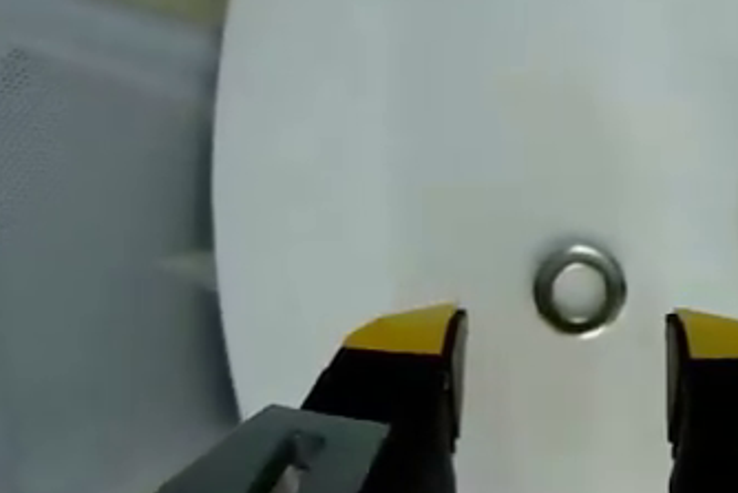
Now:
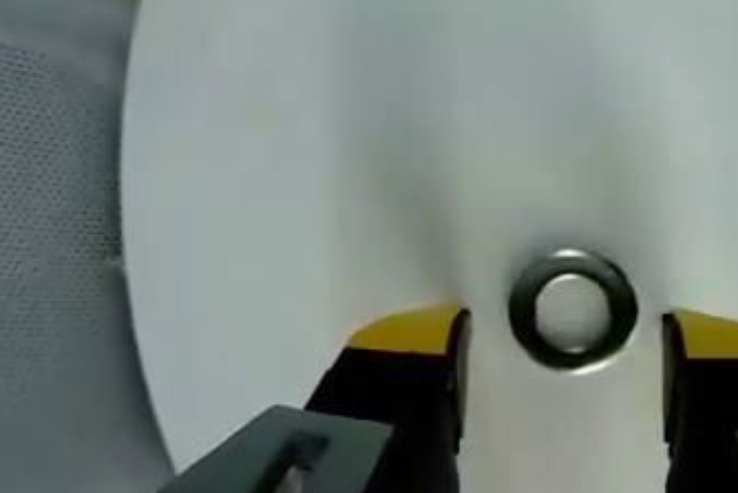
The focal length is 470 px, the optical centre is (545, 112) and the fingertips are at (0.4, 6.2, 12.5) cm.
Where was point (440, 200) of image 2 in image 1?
[473, 211]
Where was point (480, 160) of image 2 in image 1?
[504, 181]
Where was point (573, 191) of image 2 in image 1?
[574, 201]
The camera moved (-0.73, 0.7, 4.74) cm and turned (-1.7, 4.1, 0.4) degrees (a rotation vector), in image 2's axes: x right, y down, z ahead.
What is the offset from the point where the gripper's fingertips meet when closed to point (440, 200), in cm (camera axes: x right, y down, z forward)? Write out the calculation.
Same point in image 1: (473, 211)
Lens distortion: small
Corrected for the turn = (473, 211) rotated by (1.7, -4.1, -0.4) degrees = (439, 198)
Disparity in y = 198 - 200 = -2 px, too small to triangulate
Depth by eye ≈ 13.2 cm
Right of the camera = (x - centre x) * depth / focal length = (440 - 545) * 13.2 / 470 = -2.9 cm
Down from the camera = (y - centre y) * depth / focal length = (200 - 112) * 13.2 / 470 = 2.5 cm
From the fingertips = (right, down, depth) - fingertips = (-2.9, 2.5, 13.2) - (0.4, 6.2, 12.5) = (-3.3, -3.7, 0.7) cm
If I closed now, would that point be between the fingertips? no
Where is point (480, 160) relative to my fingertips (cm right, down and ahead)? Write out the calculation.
Same point in image 1: (504, 181)
Lens distortion: small
Corrected for the turn = (504, 181) rotated by (1.7, -4.1, -0.4) degrees = (471, 168)
Disparity in x = 471 - 480 = -9 px, too small to triangulate
Depth by eye ≈ 13.5 cm
Right of the camera = (x - centre x) * depth / focal length = (480 - 545) * 13.5 / 470 = -1.9 cm
Down from the camera = (y - centre y) * depth / focal length = (160 - 112) * 13.5 / 470 = 1.4 cm
From the fingertips = (right, down, depth) - fingertips = (-1.9, 1.4, 13.5) - (0.4, 6.2, 12.5) = (-2.3, -4.8, 1.0) cm
If I closed now, would that point be between the fingertips? no
